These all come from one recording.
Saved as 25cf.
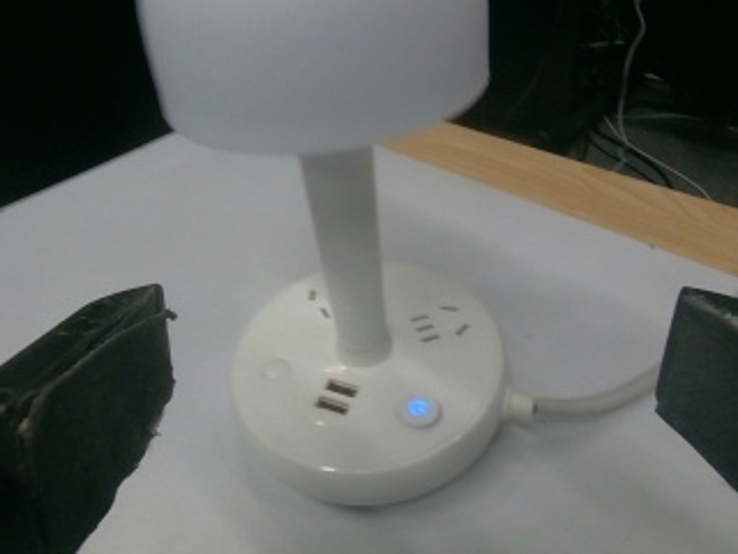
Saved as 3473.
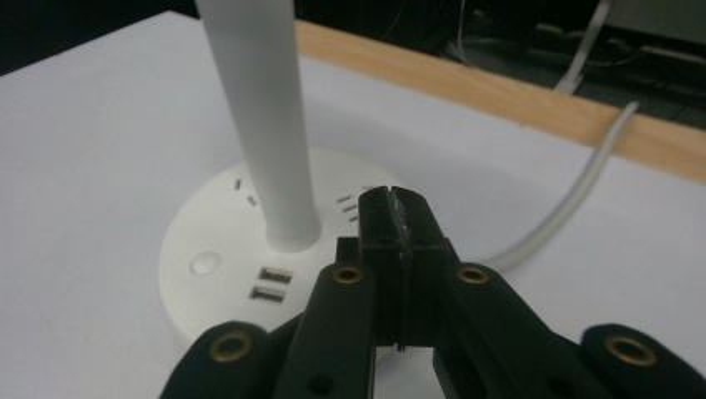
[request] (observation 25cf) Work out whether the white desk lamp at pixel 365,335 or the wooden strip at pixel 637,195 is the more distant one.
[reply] The wooden strip is deeper.
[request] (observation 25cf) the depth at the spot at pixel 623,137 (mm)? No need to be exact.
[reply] I'd say 1669 millimetres.
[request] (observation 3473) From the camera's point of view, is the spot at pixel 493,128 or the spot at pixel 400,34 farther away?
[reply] The spot at pixel 400,34 is more distant.
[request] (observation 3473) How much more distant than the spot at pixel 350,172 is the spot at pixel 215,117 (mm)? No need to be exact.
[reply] 86 millimetres behind.
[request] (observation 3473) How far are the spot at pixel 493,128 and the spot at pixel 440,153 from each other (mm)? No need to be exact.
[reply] approx 49 millimetres
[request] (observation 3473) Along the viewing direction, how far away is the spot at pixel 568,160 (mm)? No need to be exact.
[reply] Around 229 millimetres.
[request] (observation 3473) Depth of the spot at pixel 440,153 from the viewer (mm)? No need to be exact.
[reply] It's about 236 millimetres away.
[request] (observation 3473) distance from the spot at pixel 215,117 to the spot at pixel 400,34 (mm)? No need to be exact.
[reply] Somewhere around 1465 millimetres.
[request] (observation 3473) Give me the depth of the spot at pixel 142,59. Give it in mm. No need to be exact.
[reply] 337 millimetres or so.
